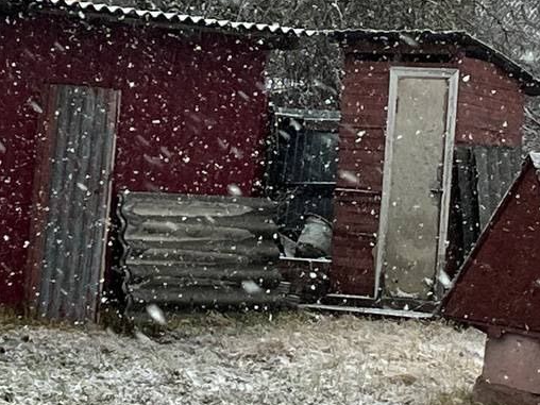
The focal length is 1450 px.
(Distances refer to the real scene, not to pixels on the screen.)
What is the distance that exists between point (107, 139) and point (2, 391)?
13.2ft

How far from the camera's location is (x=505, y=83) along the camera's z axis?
54.1 feet

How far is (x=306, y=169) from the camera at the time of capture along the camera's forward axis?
17397 millimetres

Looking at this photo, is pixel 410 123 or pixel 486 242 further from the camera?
pixel 410 123

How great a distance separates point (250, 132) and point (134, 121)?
1443mm

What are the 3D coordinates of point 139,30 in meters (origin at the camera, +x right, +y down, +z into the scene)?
(-1.28, -1.70, 14.33)

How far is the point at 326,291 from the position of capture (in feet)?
52.3

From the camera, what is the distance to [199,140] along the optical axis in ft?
48.6

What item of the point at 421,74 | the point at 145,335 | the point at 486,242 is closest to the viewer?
the point at 486,242

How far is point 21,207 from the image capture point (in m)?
13.7

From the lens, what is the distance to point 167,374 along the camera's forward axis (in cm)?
1160

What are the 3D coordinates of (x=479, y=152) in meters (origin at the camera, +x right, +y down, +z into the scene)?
(2.29, -0.54, 15.76)

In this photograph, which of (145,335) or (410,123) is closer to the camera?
(145,335)

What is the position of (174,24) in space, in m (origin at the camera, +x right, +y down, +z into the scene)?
(-0.91, -1.70, 13.92)

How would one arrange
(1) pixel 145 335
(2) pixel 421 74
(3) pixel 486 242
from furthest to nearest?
1. (2) pixel 421 74
2. (1) pixel 145 335
3. (3) pixel 486 242

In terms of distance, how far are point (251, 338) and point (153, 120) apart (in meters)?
2.49

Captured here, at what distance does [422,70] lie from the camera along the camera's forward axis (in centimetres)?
1583

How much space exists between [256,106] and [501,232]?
525 centimetres

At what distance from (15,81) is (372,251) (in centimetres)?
450

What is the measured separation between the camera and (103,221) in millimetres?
13881

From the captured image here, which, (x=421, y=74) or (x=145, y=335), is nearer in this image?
(x=145, y=335)

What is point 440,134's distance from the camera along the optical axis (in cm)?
1580

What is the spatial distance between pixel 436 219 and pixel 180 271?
316 centimetres
